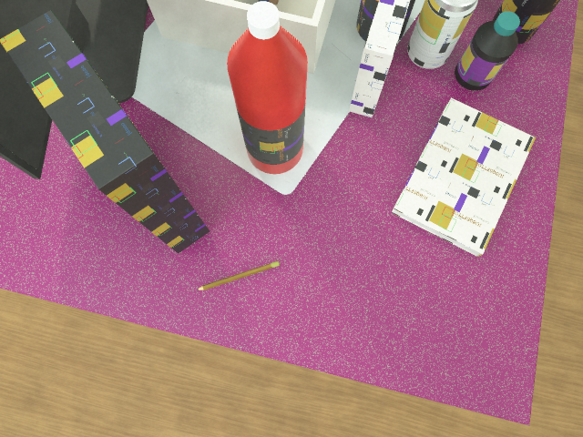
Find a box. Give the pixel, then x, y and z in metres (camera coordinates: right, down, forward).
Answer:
(101, 131), at (-0.170, -0.078, 0.432)

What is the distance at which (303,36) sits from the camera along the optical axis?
2.289 ft

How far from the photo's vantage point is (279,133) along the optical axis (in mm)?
601

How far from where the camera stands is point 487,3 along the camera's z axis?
32.28 inches

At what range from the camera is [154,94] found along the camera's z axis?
2.543ft

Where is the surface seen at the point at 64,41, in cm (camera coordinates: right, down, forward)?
(-21.4, -16.7, 45.6)

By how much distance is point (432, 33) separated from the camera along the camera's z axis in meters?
0.702

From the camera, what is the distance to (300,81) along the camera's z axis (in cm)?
51.8

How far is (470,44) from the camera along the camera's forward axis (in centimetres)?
71.7

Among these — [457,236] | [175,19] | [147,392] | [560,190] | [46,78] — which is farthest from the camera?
[560,190]

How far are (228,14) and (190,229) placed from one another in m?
0.315

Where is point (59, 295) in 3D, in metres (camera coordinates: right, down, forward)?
(-0.334, 0.111, 0.696)

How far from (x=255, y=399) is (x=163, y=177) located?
98.6 cm

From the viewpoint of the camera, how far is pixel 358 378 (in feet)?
2.184

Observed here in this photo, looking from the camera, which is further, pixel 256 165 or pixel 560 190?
pixel 560 190

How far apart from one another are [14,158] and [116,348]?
876mm

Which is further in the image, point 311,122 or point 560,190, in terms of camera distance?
point 560,190

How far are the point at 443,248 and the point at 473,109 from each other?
0.224m
